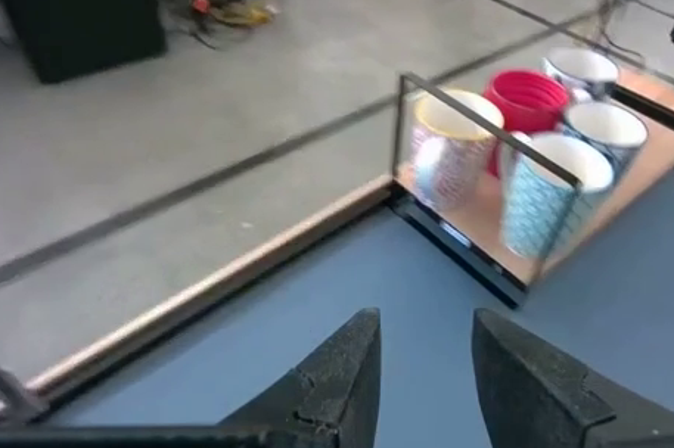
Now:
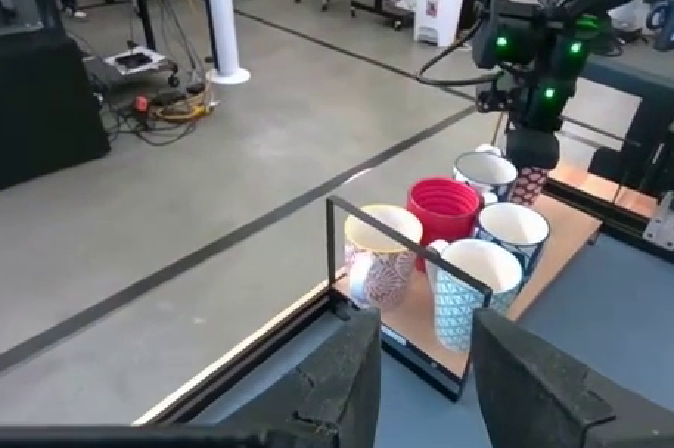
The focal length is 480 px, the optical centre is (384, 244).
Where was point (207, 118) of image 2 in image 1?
[267, 25]
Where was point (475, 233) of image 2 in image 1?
[561, 130]
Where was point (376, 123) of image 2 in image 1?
[440, 41]
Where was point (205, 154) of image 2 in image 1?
[262, 61]
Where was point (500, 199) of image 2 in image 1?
[594, 98]
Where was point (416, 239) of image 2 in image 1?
[499, 125]
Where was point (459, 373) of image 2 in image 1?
[524, 280]
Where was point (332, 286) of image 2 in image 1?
[395, 180]
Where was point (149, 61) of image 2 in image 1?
out of view
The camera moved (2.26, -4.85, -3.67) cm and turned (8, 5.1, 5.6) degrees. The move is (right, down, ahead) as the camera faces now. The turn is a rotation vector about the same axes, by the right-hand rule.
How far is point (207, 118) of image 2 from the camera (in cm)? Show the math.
Same point in image 1: (267, 25)
Lens distortion: small
Without the rotation = (267, 25) rotated by (-8, -5.1, -5.6) degrees = (210, 111)
Parallax in y = 111 - 118 = -7 px, too small to triangulate
Depth by eye ≈ 293.4 cm
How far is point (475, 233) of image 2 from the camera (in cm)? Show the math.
Same point in image 1: (561, 130)
Lens distortion: small
Without the rotation = (561, 130) rotated by (-8, -5.1, -5.6) degrees = (502, 187)
Parallax in y = 187 - 233 = -46 px
Pixels from centre = 187 - 244 = -57 px
Depth = (focal length * move down - pixels from centre * move ahead) / parallax = (480 * (-4.85) - (-57) * (-3.67)) / (-46) = (-2328 - 209.19) / (-46) = -2537.19 / (-46) = 55.2 cm
